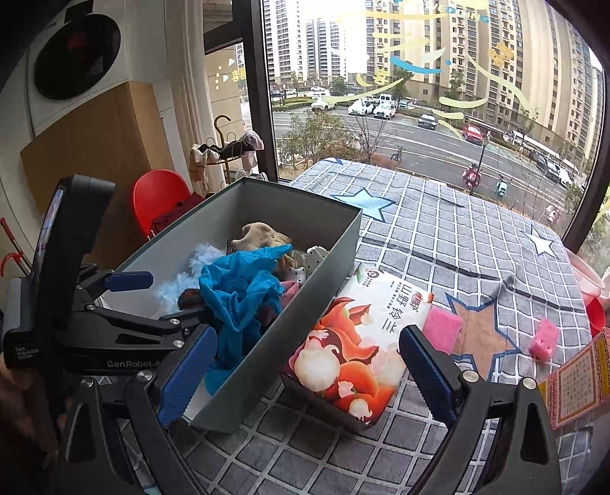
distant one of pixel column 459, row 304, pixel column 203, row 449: pixel column 459, row 304
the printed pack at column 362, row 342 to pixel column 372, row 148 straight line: 993 mm
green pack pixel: no green pack visible
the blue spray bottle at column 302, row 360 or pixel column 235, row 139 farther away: not in frame
